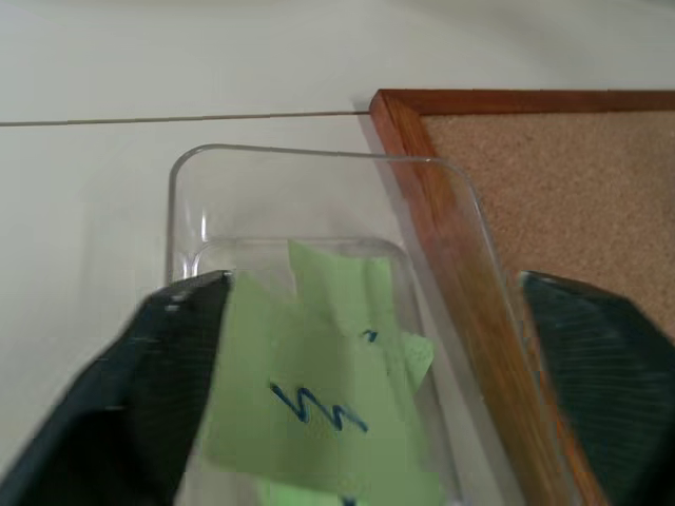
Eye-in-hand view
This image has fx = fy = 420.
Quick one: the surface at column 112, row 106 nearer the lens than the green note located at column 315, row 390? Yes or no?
No.
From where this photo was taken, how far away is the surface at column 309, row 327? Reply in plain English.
Depth: 15.4 cm.
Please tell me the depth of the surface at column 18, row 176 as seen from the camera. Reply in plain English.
The camera is 16.4 cm from the surface at column 18, row 176.
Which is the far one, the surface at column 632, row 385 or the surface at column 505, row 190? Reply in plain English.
I'd go with the surface at column 505, row 190.
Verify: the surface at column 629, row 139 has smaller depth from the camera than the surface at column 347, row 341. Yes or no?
No.
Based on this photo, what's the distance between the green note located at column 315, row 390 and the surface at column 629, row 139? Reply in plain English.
It's about 25.3 cm.
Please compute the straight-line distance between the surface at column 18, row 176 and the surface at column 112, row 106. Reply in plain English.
Approximately 5.1 cm.
